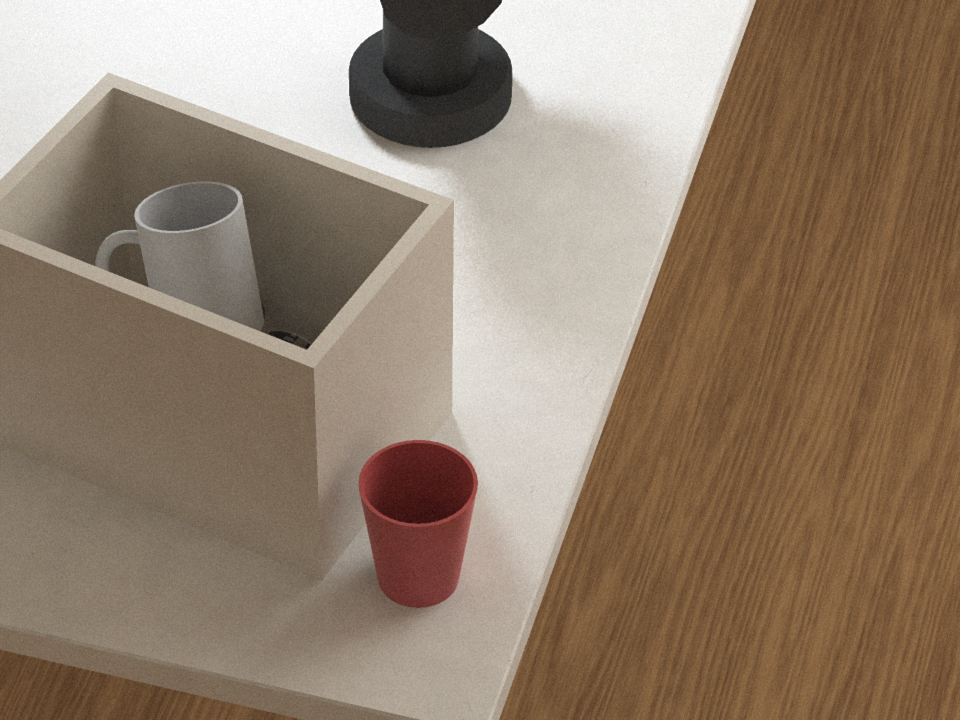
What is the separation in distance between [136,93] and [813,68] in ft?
5.534

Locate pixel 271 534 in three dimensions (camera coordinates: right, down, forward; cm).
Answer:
(-15.3, 12.8, 228.1)

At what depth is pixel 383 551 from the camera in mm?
2229

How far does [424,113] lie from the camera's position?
2616mm

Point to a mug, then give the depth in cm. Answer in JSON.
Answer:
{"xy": [196, 249], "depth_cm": 224.6}

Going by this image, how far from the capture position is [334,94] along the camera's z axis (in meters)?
2.688

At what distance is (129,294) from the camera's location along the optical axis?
2.183 m

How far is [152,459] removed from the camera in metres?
2.295

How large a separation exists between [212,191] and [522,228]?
352 millimetres

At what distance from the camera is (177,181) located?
93.67 inches

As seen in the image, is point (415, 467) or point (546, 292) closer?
point (415, 467)

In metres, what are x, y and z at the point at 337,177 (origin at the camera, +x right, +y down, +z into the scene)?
(-0.105, -0.134, 2.286)

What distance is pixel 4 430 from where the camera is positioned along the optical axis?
2.367 meters

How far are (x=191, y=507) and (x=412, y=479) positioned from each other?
17.2 centimetres

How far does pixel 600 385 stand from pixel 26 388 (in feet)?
1.474

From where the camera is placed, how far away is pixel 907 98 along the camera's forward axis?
383.8 centimetres

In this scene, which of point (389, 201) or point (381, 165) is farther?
point (381, 165)

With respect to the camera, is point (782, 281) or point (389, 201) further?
point (782, 281)
